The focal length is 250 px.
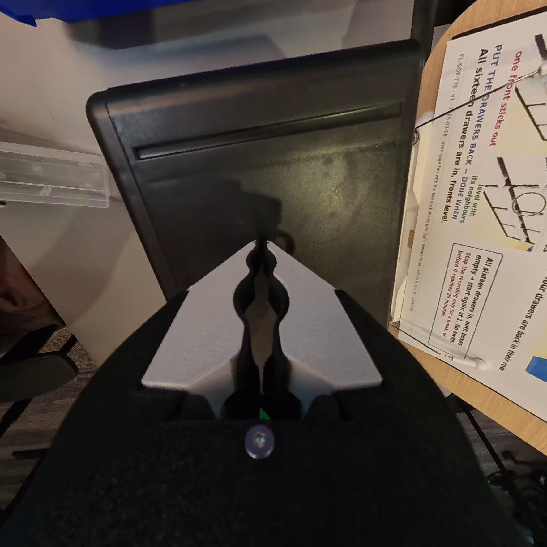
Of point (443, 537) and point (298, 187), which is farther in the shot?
point (298, 187)

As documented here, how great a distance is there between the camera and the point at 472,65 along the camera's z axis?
0.553ft

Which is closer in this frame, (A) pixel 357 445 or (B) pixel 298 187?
(A) pixel 357 445

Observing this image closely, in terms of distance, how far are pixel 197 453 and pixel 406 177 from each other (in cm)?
15.5

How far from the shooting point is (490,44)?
0.159 meters

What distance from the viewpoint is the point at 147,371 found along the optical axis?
0.066m

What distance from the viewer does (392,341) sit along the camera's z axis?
3.04 inches

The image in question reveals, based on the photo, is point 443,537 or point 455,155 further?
point 455,155

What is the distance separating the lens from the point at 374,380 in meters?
0.066

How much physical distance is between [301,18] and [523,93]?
22.4 cm

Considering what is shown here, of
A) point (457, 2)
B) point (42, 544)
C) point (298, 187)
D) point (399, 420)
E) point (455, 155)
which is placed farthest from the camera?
point (457, 2)

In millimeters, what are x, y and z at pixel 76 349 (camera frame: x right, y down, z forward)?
(-1088, 417, 1327)

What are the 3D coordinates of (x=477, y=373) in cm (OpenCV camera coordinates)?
(20.1, 10.0, 25.9)

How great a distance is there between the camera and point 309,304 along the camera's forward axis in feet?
0.297

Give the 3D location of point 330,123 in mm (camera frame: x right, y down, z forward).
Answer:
(28, -74, 123)

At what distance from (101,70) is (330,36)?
254mm

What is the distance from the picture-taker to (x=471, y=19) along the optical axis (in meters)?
0.164

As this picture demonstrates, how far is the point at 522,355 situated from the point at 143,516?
29.1cm

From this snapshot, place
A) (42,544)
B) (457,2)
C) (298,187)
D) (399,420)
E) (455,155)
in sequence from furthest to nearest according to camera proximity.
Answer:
(457,2), (455,155), (298,187), (399,420), (42,544)

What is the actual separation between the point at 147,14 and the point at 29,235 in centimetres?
33.1

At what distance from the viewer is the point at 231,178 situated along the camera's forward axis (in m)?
0.132

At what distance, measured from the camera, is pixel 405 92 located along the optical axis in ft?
0.394

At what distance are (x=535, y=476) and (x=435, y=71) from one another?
3.627 m
